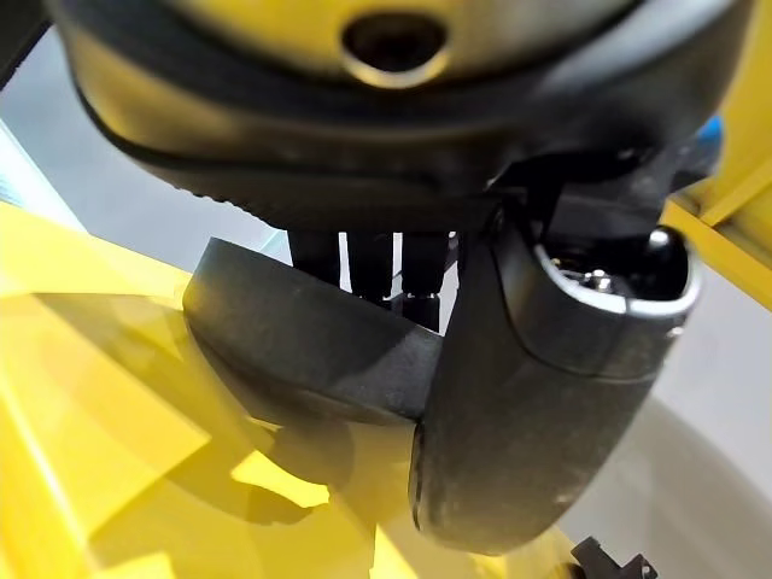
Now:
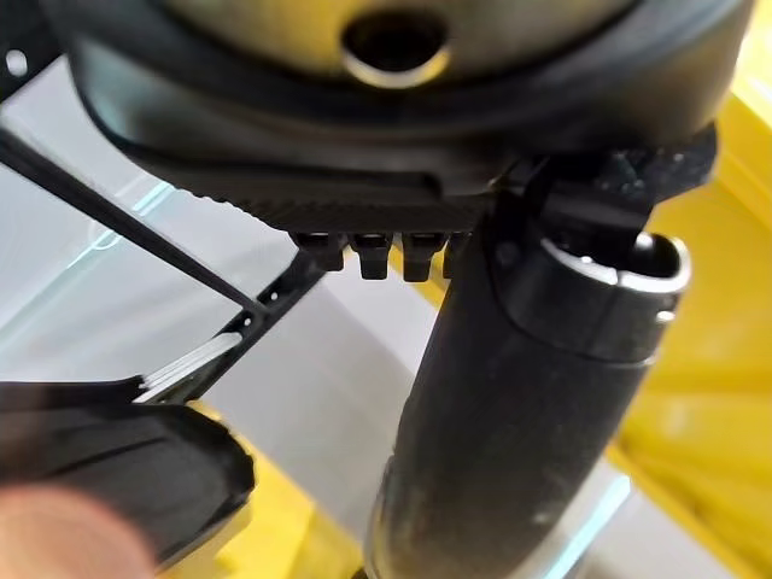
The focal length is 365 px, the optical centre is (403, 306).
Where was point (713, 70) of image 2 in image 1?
on the gripper
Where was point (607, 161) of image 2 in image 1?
on the gripper
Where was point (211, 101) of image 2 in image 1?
on the gripper
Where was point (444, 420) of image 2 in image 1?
on the gripper
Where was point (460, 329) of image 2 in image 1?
on the gripper
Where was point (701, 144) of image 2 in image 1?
on the gripper
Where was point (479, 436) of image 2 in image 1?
on the gripper
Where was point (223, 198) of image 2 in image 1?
on the gripper
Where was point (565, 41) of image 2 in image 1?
on the gripper
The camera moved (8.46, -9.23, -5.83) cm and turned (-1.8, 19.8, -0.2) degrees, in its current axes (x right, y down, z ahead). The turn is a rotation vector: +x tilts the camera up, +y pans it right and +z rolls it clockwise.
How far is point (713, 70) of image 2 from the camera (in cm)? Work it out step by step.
In image 1: it moves with the camera, so can't triangulate
Estimated depth: about 4.1 cm
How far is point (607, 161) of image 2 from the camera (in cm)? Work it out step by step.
In image 1: it moves with the camera, so can't triangulate
Estimated depth: about 4.9 cm
